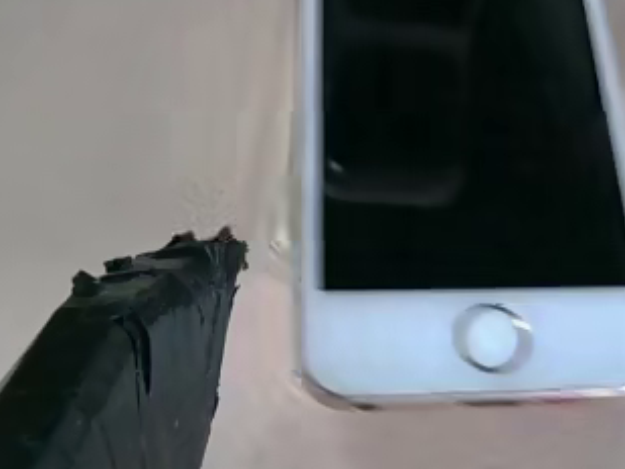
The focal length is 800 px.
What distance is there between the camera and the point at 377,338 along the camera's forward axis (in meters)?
0.121

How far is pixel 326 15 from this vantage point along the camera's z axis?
0.505ft

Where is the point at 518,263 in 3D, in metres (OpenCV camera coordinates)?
(0.034, 0.005, 0.127)

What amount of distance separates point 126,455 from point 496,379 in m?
0.064

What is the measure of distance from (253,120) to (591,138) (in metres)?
0.069

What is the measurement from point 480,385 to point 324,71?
0.211 ft

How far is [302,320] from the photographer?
12.2cm

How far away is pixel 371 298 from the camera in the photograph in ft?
0.407

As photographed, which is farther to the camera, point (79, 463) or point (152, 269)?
point (152, 269)

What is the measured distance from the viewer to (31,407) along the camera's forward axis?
0.065 m

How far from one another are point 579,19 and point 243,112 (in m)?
0.072

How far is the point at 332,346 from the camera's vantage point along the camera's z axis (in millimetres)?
120

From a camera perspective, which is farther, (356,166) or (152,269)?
(356,166)

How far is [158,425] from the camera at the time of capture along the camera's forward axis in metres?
0.079

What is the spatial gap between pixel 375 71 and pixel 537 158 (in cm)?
3.4

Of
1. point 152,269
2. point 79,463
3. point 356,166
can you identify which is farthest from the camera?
point 356,166

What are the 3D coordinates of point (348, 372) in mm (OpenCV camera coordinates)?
(6, 20, 118)

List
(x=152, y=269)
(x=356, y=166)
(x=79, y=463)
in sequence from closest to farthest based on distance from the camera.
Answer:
(x=79, y=463) → (x=152, y=269) → (x=356, y=166)

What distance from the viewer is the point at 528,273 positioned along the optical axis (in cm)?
12.7

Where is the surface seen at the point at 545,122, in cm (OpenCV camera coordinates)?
(4.3, -2.1, 14.3)

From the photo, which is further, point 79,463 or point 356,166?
point 356,166

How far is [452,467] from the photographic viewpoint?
142mm

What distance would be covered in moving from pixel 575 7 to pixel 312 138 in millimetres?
63
